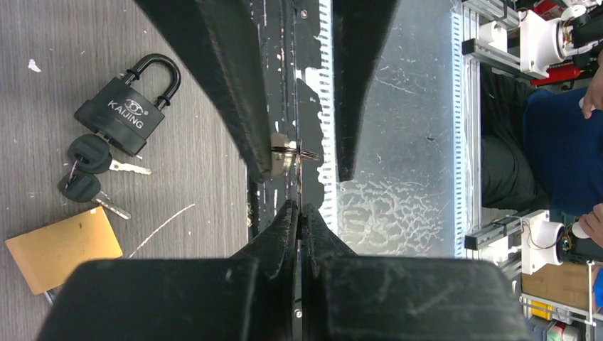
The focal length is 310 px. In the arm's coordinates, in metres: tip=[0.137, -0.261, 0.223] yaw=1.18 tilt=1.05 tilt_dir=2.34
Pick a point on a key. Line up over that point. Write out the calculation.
Key: pixel (78, 184)
Spot straight below the gripper: (183, 196)
Offset right in the picture ≈ -0.091 m
Offset up in the picture ≈ 0.012 m
Picture right, in the arm's axes = (cos(yaw), sin(yaw)) = (cos(1.18), sin(1.18)) = (0.381, 0.925)
Picture up, in the arm's axes = (-sin(yaw), cos(yaw)) = (-0.925, 0.381)
Move = offset right × picture right + offset up × picture up = -0.091 × (0.381, 0.925) + 0.012 × (-0.925, 0.381) = (-0.046, -0.080) m
New position = tip + move = (0.137, -0.261) + (-0.046, -0.080) = (0.091, -0.341) m
Length of the move = √((-0.046)² + (-0.080)²) = 0.092 m
Already lined up (within 0.02 m)? 0.092 ≥ 0.02, so no
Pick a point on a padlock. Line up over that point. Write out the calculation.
Padlock: pixel (120, 115)
Spot straight below the gripper: (183, 196)
Offset right in the picture ≈ -0.062 m
Offset up in the picture ≈ 0.073 m
Picture right, in the arm's axes = (cos(yaw), sin(yaw)) = (cos(1.18), sin(1.18)) = (0.381, 0.925)
Picture up, in the arm's axes = (-sin(yaw), cos(yaw)) = (-0.925, 0.381)
Move = offset right × picture right + offset up × picture up = -0.062 × (0.381, 0.925) + 0.073 × (-0.925, 0.381) = (-0.091, -0.030) m
New position = tip + move = (0.137, -0.261) + (-0.091, -0.030) = (0.046, -0.291) m
Length of the move = √((-0.091)² + (-0.030)²) = 0.096 m
Already lined up (within 0.02 m)? 0.096 ≥ 0.02, so no
